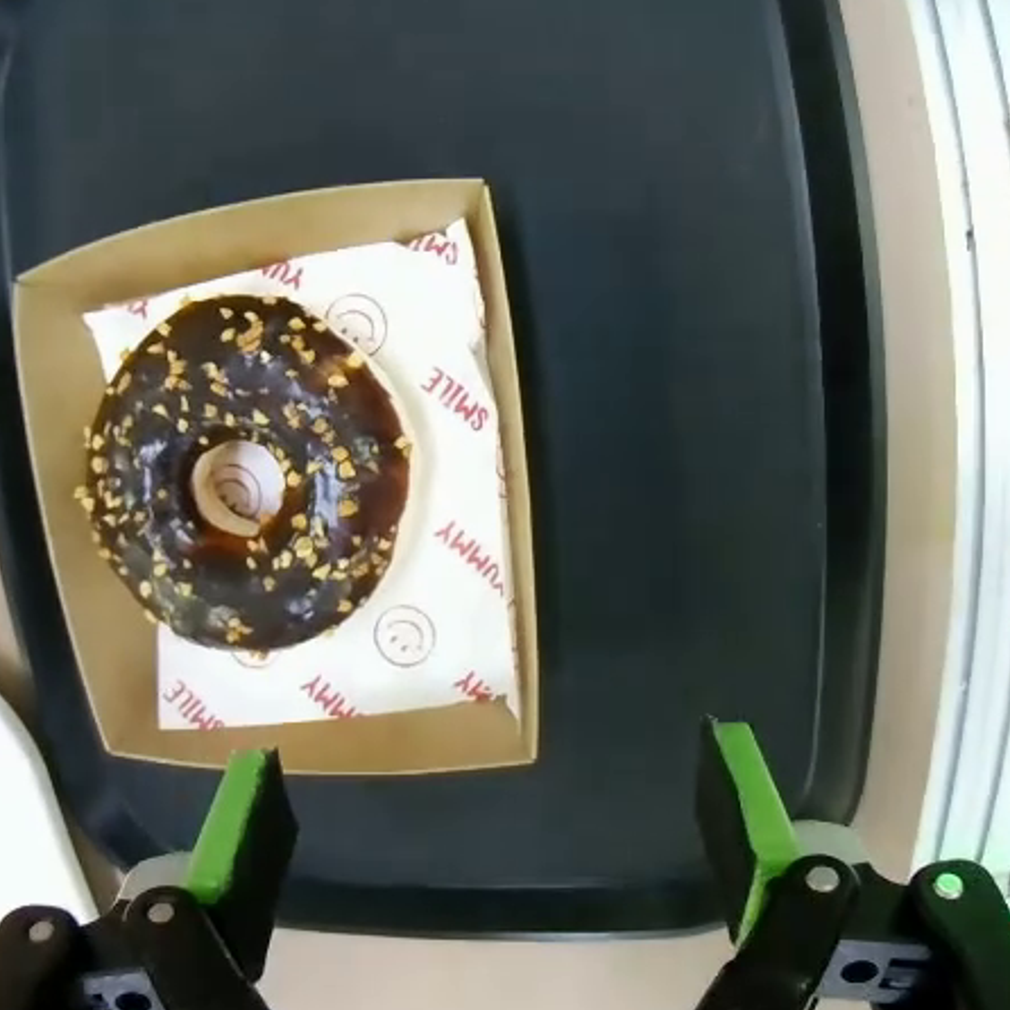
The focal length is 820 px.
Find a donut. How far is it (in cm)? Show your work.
Pixel: (259, 567)
Endpoints: (143, 340), (353, 610)
Size in pixels = sqrt((353 - 143)^2 + (610 - 340)^2) = 342 px
Physical size ≈ 9.3 cm
Depth = focal length * physical size / size in pixels = 820 * 9.3 / 342 = 22.3 cm
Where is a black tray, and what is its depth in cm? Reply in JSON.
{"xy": [651, 114], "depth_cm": 20.0}
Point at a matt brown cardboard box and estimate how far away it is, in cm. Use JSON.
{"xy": [218, 243], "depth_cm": 21.3}
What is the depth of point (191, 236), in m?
0.211
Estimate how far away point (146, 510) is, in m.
0.220
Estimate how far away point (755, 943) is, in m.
0.080
